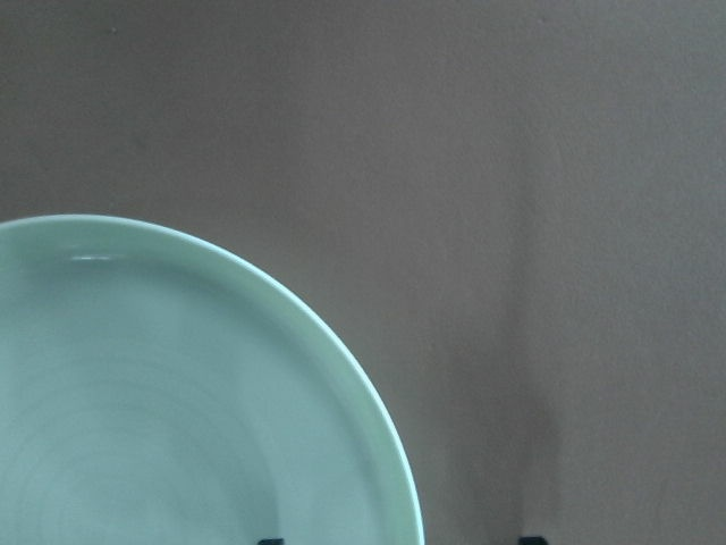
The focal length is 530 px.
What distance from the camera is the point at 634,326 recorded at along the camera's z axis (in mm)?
154

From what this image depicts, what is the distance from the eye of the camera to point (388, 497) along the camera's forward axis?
0.15 metres

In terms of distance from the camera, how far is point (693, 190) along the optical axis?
0.501 ft

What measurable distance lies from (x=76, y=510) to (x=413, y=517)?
0.334 ft

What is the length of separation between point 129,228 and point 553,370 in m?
0.13

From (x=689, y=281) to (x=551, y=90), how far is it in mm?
68

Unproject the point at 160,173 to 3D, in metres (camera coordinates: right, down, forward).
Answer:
(-0.062, -0.031, 0.161)

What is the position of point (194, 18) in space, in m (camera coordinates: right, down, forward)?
(-0.051, -0.078, 0.160)

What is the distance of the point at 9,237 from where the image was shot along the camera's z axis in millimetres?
150

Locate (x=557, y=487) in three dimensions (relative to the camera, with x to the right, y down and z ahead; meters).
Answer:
(0.057, 0.062, 0.155)

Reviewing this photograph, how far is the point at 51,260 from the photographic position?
0.509 ft

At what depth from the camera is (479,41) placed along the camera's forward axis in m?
0.16

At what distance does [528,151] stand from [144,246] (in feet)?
0.38

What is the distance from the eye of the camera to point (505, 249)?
0.16 m

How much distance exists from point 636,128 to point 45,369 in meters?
0.19

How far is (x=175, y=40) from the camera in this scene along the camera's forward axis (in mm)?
160

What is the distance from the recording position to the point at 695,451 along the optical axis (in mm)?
153

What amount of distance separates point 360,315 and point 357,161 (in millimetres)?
46
